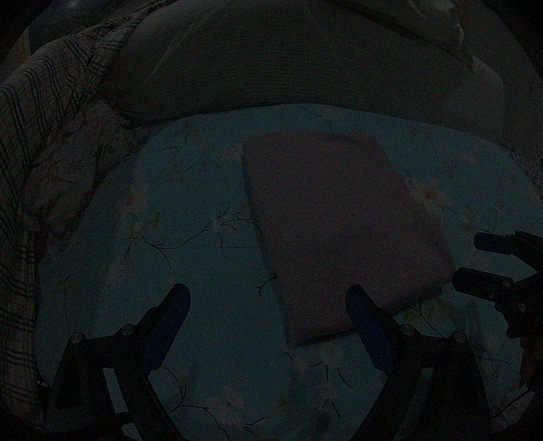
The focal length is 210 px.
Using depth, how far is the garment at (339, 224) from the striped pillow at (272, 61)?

42.3 cm

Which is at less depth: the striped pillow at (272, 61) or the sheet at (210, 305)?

the sheet

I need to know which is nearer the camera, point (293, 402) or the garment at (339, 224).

point (293, 402)

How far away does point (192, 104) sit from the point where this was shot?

49.0 cm

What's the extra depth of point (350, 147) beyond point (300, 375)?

14.4 cm

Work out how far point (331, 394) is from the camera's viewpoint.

16.7 cm

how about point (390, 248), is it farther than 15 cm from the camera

yes

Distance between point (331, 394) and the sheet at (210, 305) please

18.3 cm

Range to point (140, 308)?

24.4 cm

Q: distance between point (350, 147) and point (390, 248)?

20.0 cm

